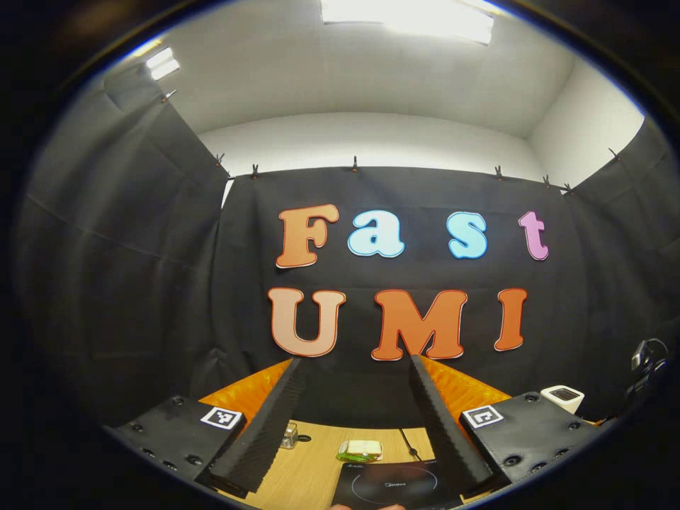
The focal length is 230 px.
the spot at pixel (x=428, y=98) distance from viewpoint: 1.725 metres
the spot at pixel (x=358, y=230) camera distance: 0.871 metres
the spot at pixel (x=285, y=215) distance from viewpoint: 0.957 metres
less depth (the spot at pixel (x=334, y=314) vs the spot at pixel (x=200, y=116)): The spot at pixel (x=334, y=314)
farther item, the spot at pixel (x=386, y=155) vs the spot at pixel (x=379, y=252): The spot at pixel (x=386, y=155)
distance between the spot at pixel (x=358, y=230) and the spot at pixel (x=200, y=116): 3.089 metres
